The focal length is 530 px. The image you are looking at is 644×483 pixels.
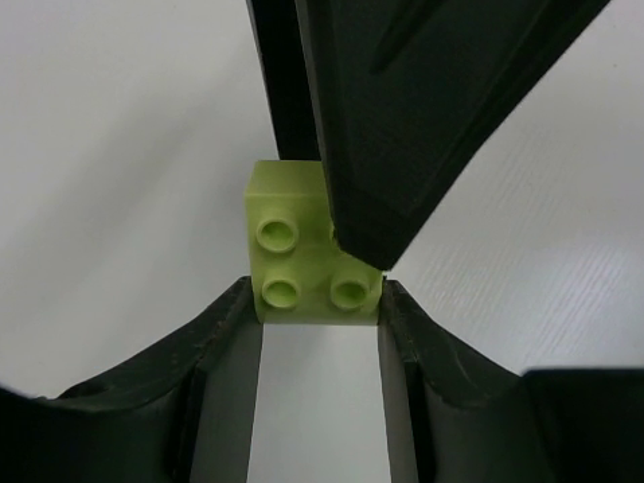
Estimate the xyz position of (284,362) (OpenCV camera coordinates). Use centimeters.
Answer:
(-2.4, 7.7, 34.1)

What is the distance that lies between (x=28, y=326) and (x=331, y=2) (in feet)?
1.085

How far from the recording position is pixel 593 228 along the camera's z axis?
1.194 ft

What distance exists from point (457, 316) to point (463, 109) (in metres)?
0.280

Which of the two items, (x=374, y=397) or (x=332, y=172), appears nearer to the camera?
(x=332, y=172)

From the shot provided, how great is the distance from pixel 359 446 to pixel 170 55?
294 mm

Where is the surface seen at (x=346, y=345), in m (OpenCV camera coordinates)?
(0.016, 0.067, 0.344)

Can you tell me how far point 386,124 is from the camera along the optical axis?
8.7cm

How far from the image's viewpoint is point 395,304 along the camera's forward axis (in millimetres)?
122

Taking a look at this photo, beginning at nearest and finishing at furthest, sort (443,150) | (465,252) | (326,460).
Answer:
1. (443,150)
2. (326,460)
3. (465,252)

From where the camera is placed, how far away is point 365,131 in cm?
8.7

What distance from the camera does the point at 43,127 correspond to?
0.360 meters

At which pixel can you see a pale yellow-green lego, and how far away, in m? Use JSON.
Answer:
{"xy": [299, 246], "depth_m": 0.120}

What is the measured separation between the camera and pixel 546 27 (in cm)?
8.0

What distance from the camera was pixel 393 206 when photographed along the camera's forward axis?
0.093m

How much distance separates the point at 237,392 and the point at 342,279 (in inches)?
1.31

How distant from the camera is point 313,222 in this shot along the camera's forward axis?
0.117 meters

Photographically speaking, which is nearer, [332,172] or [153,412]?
[153,412]
